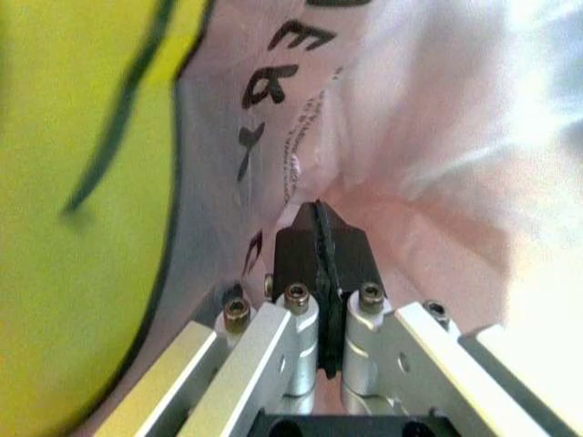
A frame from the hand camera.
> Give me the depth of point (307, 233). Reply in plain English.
The depth of point (307, 233) is 11.6 cm.
